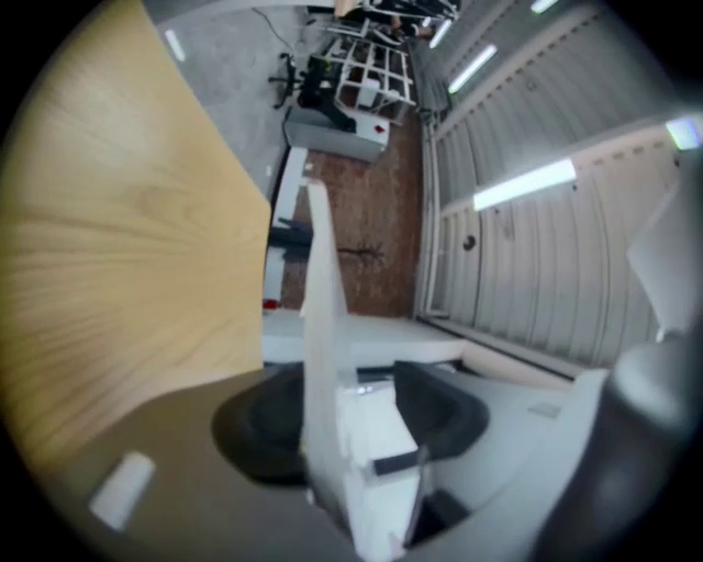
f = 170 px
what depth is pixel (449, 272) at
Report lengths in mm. ~2486mm
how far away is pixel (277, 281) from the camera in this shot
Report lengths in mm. ~2268mm
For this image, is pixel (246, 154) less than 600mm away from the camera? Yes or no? No
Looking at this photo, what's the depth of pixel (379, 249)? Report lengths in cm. ~261.2cm
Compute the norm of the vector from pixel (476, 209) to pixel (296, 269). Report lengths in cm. ~250.6cm
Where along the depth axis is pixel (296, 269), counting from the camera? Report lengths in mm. ~2325mm
